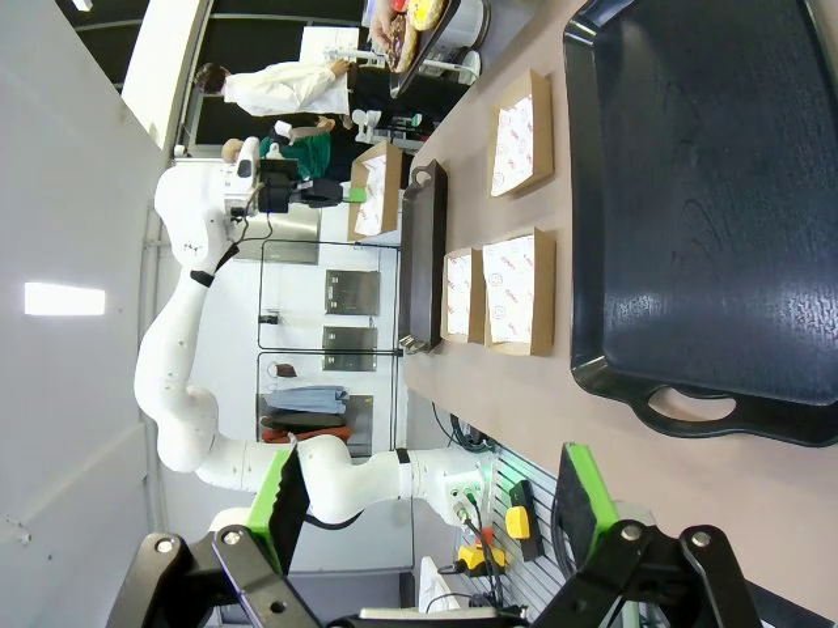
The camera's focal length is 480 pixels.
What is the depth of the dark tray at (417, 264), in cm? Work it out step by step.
Real size ≈ 41.1 cm
Opposite edges: (419, 350), (426, 167)
Size in pixels = √((426 - 419)² + (350 - 167)²) = 183 px
Depth = focal length × real size / size in pixels = 480 × 41.1 / 183 = 107.8 cm
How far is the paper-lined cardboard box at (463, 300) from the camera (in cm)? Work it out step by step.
Real size ≈ 14.7 cm
Opposite edges: (461, 342), (466, 249)
Size in pixels = √((466 - 461)² + (342 - 249)²) = 93 px
Depth = focal length × real size / size in pixels = 480 × 14.7 / 93 = 75.9 cm
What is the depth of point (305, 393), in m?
4.058
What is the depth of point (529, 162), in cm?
53.6
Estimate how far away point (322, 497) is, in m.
0.917
